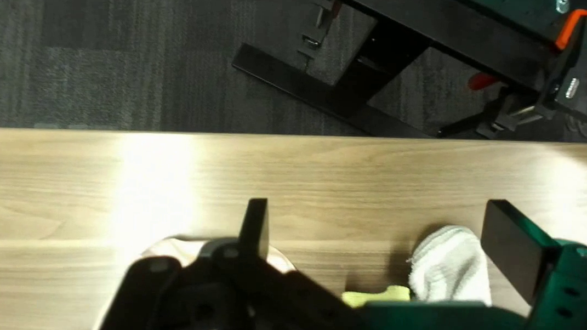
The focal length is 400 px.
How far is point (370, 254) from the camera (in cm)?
40.7
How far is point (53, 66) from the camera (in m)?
1.089
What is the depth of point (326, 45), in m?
1.165
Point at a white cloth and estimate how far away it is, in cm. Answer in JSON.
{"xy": [449, 260], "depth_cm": 39.2}
